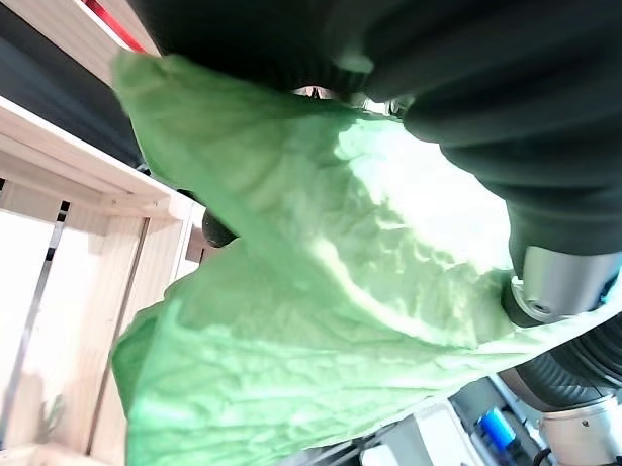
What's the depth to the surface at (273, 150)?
The depth is 83 mm.
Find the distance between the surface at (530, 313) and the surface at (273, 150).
roughly 89 mm
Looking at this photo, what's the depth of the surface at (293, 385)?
98 mm from the camera.
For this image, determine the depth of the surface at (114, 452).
Maybe 378 mm.
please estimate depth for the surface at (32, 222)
Its depth is about 404 mm.
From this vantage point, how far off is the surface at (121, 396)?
100 mm.
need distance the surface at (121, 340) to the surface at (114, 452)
Approximately 402 mm.
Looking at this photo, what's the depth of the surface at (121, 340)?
Somewhere near 107 mm.
